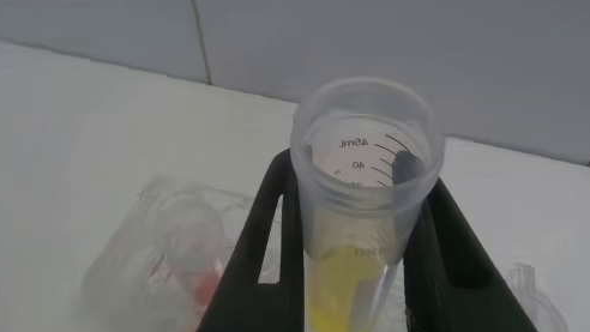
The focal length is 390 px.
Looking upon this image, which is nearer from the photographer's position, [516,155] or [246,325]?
[246,325]

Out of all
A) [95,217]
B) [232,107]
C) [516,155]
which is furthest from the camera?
[232,107]

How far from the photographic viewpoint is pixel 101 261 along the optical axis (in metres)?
0.305

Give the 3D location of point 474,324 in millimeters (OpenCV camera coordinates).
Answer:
(33, 29, 69)

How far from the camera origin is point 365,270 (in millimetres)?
110

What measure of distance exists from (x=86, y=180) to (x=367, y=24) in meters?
0.285

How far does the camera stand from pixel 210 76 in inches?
17.18

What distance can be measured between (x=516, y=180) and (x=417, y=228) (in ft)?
1.003

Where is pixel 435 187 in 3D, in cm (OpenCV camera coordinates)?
(3.8, 0.6, 10.2)

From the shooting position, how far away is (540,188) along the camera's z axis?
13.50 inches

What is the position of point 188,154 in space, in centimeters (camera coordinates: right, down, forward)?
(-10.1, -1.1, 38.1)

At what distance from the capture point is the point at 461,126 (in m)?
0.377

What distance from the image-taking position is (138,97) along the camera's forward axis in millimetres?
435

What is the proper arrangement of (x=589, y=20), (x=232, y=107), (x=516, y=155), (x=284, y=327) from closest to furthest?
(x=284, y=327), (x=589, y=20), (x=516, y=155), (x=232, y=107)

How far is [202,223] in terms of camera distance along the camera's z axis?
0.324 metres

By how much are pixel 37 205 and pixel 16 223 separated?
21 mm

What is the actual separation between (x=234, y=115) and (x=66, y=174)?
16.5 cm

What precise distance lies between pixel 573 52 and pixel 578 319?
203 millimetres

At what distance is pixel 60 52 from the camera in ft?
1.601

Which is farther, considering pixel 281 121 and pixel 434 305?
pixel 281 121

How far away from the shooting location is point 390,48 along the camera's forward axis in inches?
13.59
